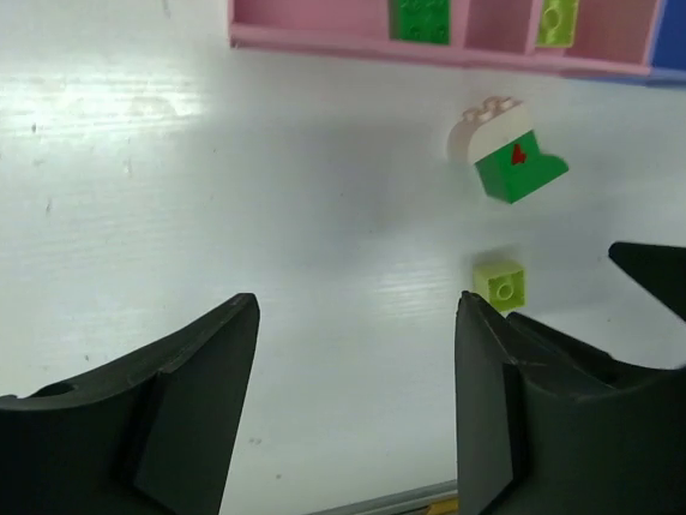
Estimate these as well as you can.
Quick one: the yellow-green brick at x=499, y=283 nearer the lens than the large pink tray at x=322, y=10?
no
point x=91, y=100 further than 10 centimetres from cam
yes
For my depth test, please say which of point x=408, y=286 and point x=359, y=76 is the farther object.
point x=408, y=286
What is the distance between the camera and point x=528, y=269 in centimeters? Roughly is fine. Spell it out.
thirty-six centimetres
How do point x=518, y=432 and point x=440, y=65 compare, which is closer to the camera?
point x=518, y=432
